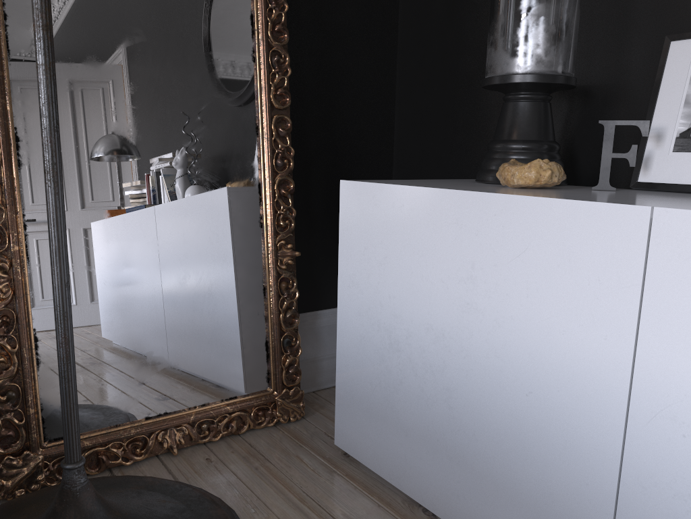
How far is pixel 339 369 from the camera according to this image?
1.86 m

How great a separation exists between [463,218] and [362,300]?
1.51 feet

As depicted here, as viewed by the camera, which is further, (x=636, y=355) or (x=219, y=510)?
(x=219, y=510)

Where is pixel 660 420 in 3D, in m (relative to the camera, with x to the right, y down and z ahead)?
(0.55, 0.26, 1.05)

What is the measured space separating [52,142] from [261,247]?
0.96m

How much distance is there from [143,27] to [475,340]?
132 cm

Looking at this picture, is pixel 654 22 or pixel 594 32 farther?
pixel 594 32

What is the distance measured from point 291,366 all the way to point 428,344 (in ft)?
2.55

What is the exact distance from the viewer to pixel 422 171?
7.91 ft

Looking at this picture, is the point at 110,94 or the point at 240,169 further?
the point at 240,169

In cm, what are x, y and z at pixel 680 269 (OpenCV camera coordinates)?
(56, 0, 100)

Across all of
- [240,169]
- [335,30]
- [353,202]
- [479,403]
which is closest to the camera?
[479,403]

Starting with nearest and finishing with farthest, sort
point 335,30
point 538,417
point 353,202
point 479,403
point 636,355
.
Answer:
point 636,355 < point 538,417 < point 479,403 < point 353,202 < point 335,30

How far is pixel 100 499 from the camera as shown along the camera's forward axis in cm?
134

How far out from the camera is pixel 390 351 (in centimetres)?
164

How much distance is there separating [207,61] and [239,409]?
1.14m

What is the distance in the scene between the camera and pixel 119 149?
1763 millimetres

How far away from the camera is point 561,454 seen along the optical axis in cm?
122

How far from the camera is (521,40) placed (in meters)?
1.64

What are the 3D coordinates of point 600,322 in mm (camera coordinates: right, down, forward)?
(480, 95, 1123)

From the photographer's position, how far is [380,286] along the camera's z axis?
1.65 meters

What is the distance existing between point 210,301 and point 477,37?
131cm

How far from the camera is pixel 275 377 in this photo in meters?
2.12
